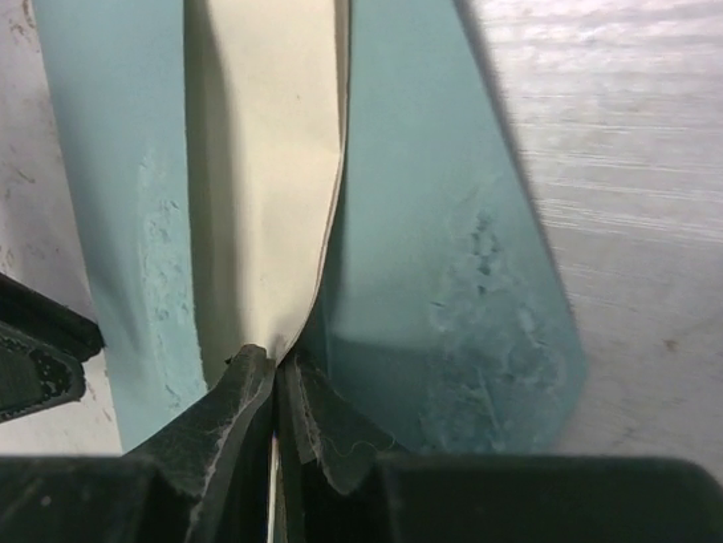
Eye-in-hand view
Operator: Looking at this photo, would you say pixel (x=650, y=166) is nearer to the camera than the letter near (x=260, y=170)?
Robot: yes
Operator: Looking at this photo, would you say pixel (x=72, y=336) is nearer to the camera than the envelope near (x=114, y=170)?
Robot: no
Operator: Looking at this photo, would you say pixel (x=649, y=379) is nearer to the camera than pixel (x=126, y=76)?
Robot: yes
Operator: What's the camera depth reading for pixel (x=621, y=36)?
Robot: 9.2 cm
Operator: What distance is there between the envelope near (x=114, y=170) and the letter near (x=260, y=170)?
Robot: 6.4 cm
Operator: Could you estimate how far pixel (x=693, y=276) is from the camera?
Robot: 9.5 cm
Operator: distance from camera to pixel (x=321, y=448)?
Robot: 8.1 cm
